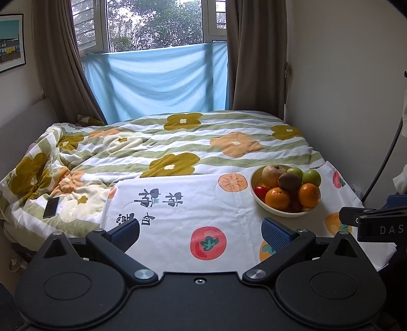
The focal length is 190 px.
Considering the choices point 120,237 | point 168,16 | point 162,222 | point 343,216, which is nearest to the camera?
point 120,237

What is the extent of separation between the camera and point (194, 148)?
1.041 m

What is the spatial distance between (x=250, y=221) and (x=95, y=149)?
3.508 feet

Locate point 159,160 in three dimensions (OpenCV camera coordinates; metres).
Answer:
(-0.213, -0.087, 0.981)

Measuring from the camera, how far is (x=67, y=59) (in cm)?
110.6

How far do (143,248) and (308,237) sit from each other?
361 mm

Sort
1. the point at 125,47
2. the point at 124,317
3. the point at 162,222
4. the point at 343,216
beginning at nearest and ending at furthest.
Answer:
the point at 124,317 < the point at 343,216 < the point at 162,222 < the point at 125,47

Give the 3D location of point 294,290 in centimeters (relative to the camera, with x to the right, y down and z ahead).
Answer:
(3.1, 3.8, 4.9)

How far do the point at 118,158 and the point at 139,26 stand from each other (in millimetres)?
1218

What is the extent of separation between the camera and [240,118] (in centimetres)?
132.8

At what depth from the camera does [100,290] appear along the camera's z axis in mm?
48

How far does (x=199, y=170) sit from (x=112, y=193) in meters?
0.451

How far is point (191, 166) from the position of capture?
0.897 m

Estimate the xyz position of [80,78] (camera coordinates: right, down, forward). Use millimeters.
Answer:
(-1067, -881, 1273)

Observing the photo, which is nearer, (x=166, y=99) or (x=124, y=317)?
(x=124, y=317)

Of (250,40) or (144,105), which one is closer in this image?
(250,40)

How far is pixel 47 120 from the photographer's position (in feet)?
3.876

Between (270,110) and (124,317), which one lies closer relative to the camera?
(124,317)

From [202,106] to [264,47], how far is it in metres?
0.821

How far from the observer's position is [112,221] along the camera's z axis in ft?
1.419

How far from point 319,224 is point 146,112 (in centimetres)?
168.1

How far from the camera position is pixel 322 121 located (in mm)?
1062

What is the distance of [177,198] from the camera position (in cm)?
49.4
